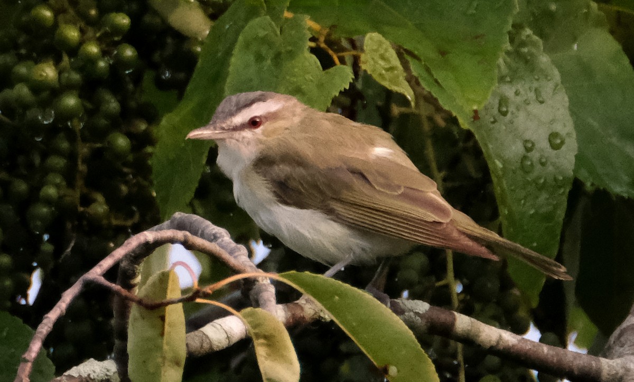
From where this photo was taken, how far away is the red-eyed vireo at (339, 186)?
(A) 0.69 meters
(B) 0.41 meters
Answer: B
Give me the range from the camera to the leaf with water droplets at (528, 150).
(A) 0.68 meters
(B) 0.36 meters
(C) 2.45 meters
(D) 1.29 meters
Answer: B
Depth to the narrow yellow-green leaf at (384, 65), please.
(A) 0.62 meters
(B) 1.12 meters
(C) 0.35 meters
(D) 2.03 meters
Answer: C
